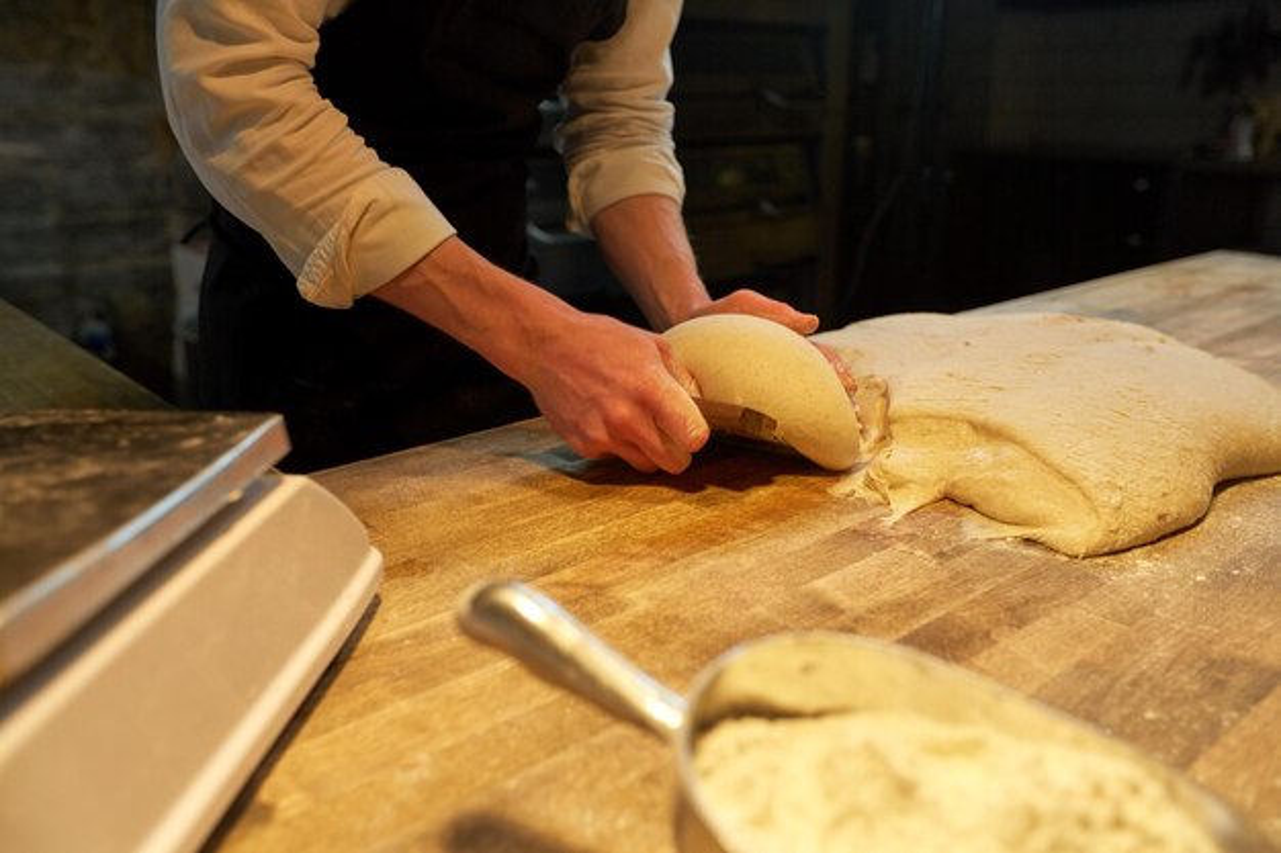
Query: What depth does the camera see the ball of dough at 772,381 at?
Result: About 106.8 cm from the camera.
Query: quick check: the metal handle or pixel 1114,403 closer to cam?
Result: Looks like the metal handle.
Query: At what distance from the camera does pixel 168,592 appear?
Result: 72.5 cm from the camera.
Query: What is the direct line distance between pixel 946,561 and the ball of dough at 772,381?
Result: Around 18.4 cm, point to point.
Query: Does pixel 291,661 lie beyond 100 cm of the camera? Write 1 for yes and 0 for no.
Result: 0
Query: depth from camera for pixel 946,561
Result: It's 97.5 cm away.
